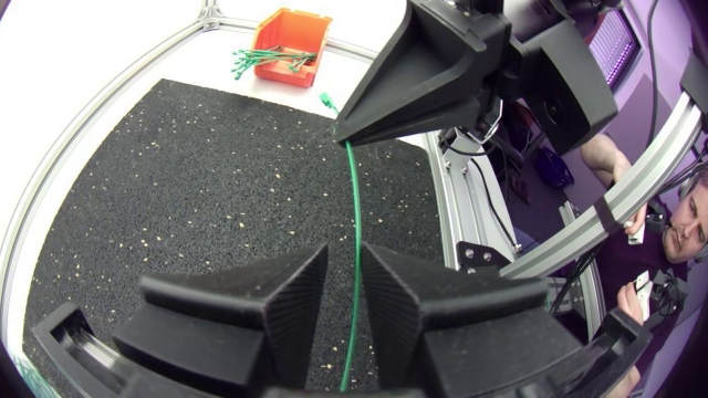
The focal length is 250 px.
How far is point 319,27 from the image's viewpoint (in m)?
0.557

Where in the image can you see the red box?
[294,58]

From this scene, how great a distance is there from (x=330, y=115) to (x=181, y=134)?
0.928 ft

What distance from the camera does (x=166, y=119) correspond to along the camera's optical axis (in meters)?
0.343

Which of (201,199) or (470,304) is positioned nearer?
(470,304)

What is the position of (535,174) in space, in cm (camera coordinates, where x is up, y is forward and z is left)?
(7.6, 239.6, -233.3)

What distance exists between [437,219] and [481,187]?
180 mm

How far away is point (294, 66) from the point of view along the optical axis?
1.450 feet

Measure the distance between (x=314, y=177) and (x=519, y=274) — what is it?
11.97 inches

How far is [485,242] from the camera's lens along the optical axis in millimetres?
354

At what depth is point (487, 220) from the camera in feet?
1.410

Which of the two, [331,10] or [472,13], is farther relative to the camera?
[331,10]

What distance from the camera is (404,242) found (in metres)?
0.341

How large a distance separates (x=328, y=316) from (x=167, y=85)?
1.661ft

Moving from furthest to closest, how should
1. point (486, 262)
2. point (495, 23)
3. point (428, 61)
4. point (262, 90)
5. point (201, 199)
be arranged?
1. point (262, 90)
2. point (486, 262)
3. point (201, 199)
4. point (428, 61)
5. point (495, 23)

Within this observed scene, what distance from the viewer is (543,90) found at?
0.291 feet

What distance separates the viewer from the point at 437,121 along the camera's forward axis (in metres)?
0.121

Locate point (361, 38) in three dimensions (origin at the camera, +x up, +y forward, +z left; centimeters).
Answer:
(43.7, 68.2, -5.4)
